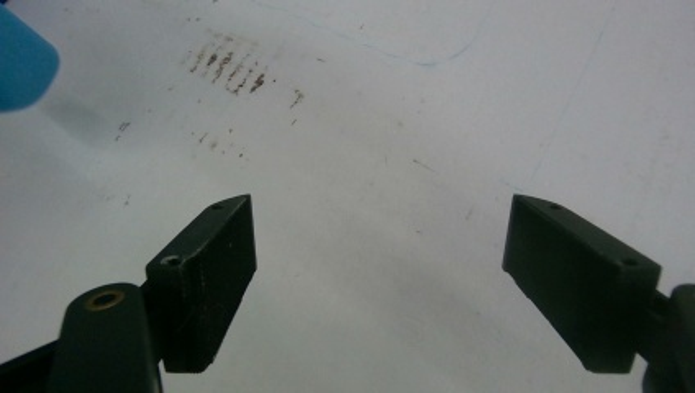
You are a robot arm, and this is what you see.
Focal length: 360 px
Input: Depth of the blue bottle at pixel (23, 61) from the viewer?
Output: around 0.168 metres
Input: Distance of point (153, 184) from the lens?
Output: around 0.237 metres
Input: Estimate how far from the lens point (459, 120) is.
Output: around 0.222 metres
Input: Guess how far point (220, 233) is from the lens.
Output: around 0.080 metres
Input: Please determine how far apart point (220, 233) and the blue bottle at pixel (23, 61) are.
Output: around 0.170 metres
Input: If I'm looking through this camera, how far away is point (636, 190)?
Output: around 0.194 metres
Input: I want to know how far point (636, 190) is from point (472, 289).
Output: around 0.106 metres
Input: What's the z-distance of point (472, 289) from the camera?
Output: around 0.189 metres
